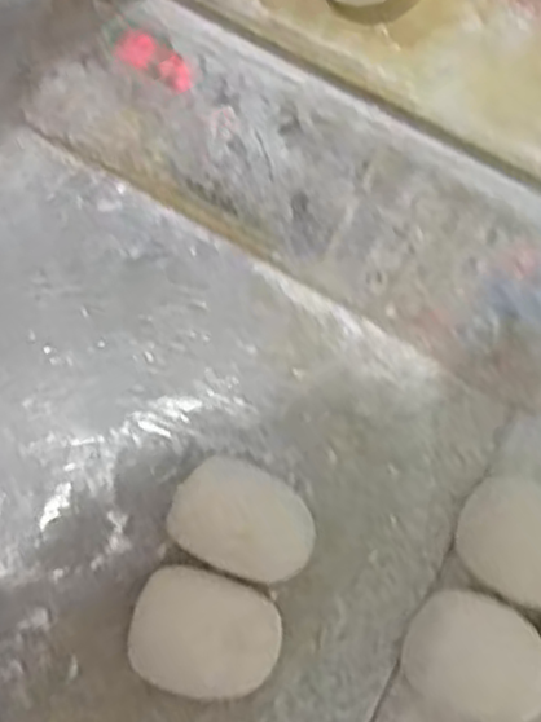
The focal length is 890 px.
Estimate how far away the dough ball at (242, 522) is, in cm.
43.3
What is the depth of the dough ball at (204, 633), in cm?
42.3
